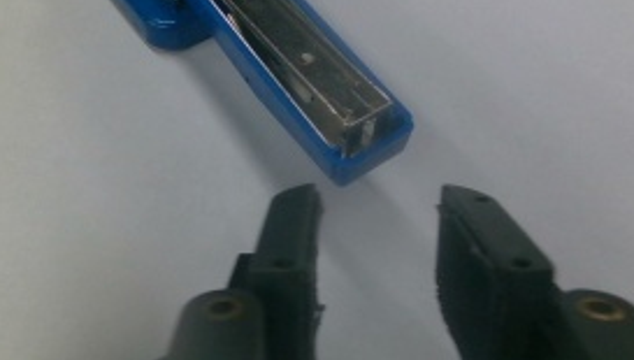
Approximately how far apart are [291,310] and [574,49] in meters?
0.164

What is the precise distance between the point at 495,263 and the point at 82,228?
0.390ft

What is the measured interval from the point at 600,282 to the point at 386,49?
103mm

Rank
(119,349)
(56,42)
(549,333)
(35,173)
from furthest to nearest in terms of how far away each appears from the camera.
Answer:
1. (56,42)
2. (35,173)
3. (119,349)
4. (549,333)

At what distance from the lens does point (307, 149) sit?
130mm

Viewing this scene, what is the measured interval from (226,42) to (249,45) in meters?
0.011

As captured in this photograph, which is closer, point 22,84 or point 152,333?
point 152,333

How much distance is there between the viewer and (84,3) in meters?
0.184

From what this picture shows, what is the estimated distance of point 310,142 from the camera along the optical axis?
12.6 cm

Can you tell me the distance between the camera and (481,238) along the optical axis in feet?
0.257

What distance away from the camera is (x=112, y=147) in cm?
15.8

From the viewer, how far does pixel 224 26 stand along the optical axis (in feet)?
0.465

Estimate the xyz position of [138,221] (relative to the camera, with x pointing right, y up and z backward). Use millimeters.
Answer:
(-52, -12, -148)

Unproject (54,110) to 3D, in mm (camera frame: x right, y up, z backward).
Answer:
(-83, 22, -163)

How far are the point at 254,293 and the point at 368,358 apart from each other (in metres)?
0.069

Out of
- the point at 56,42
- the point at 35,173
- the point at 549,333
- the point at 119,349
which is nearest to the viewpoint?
the point at 549,333

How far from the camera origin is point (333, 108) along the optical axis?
0.123 m

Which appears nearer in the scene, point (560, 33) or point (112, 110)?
point (112, 110)

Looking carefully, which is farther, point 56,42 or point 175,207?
point 56,42

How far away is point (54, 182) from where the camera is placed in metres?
0.152

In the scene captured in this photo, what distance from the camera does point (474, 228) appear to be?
0.266 feet

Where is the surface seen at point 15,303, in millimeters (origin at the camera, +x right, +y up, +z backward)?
(-80, -33, -136)
